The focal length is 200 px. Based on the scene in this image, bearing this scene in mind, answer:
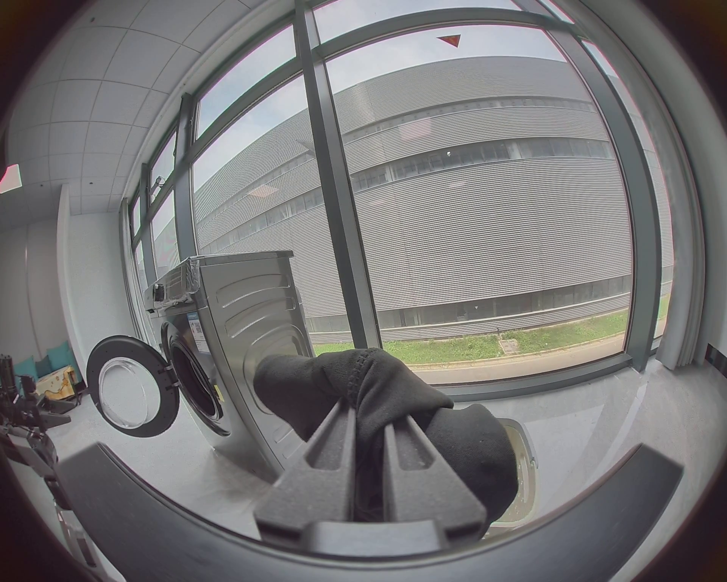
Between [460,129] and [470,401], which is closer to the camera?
[460,129]

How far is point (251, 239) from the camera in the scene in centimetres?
113.2

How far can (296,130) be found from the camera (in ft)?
2.86

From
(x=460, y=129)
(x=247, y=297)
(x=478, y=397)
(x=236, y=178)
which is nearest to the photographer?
(x=247, y=297)

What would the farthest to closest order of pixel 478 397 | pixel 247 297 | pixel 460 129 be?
pixel 478 397
pixel 460 129
pixel 247 297

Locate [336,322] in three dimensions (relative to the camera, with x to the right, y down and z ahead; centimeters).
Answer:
(-13.9, 16.8, 101.6)

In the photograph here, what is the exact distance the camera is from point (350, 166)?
0.82 meters

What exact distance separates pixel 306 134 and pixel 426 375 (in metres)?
1.43

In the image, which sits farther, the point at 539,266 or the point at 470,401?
the point at 470,401

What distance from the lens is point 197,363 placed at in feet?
1.52

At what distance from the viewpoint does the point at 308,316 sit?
106.9 centimetres

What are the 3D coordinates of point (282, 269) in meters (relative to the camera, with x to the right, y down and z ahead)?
(-0.292, -0.074, 0.681)

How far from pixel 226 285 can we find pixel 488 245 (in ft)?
3.05

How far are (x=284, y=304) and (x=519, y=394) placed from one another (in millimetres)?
1128

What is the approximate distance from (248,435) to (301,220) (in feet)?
3.13

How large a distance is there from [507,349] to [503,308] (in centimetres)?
20.6

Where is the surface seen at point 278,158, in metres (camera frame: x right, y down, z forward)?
(-0.485, -0.755, 0.946)

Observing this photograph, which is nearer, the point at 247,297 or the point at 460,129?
the point at 247,297

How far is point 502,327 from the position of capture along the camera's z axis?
770 mm

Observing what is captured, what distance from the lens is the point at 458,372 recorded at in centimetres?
88.0

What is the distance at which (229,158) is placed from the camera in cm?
109.1

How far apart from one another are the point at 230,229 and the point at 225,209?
16.7 cm

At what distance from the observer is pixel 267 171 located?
99.2 cm
